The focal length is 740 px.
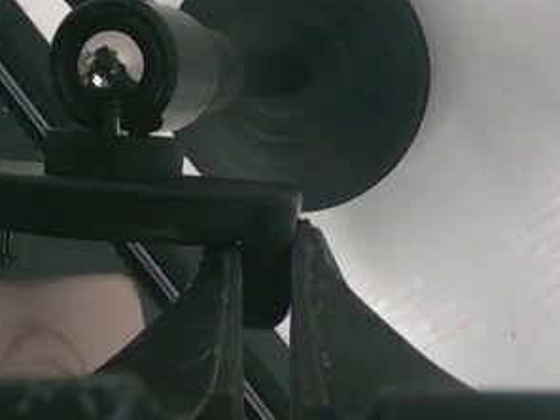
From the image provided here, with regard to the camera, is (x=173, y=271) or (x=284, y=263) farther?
(x=173, y=271)

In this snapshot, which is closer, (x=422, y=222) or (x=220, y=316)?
(x=220, y=316)

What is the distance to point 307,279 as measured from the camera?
0.11m

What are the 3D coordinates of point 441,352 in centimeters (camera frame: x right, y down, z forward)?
(6.8, 6.0, 31.8)

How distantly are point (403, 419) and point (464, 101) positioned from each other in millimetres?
278

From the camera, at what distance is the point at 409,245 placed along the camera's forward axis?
31.5 cm

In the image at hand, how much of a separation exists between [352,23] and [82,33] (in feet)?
0.54

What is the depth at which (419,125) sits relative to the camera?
0.30 m

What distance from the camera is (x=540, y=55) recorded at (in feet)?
0.94

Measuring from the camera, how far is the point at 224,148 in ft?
0.98

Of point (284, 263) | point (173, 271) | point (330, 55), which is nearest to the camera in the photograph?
point (284, 263)

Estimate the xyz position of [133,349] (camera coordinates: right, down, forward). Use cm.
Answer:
(-1.8, 1.7, 9.0)

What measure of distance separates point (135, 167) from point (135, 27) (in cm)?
2.9

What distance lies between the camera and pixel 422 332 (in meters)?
0.32

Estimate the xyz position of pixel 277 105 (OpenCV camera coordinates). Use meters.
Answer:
(-0.001, -0.042, 0.295)

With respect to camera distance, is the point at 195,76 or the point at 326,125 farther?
the point at 326,125

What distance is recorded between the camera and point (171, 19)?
0.489ft

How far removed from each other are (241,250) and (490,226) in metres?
0.20

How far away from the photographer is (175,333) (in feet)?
0.31

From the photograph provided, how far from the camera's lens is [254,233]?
0.13 meters

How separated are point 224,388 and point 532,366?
10.21 inches

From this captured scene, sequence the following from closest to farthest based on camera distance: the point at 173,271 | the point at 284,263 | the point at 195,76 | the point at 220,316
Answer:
the point at 220,316 < the point at 284,263 < the point at 195,76 < the point at 173,271

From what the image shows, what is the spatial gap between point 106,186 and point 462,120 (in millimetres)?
199
